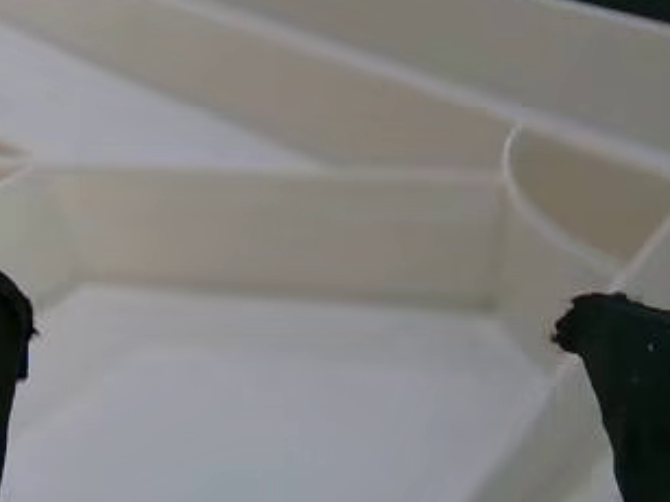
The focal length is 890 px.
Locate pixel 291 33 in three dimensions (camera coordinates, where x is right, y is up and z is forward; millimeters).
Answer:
(-12, 57, 231)

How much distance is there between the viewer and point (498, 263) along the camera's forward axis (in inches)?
7.01

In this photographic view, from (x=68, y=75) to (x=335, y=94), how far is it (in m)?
0.098

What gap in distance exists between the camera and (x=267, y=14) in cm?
26.3

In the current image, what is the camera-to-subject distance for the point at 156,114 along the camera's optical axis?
25.0cm

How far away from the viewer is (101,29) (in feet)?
0.888

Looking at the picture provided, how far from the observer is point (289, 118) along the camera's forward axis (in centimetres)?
23.2

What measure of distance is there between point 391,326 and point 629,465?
9.3 cm

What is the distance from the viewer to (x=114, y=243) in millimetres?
196

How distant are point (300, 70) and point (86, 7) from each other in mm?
89

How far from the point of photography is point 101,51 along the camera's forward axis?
27.2 centimetres

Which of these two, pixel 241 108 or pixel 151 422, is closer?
pixel 151 422

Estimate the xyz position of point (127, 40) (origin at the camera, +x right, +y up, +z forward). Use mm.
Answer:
(-63, 65, 265)

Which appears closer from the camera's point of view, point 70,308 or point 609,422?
point 609,422

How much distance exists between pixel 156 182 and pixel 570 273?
0.086 m

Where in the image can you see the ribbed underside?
[265,236]

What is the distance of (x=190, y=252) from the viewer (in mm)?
194

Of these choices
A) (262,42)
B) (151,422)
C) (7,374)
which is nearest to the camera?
(7,374)
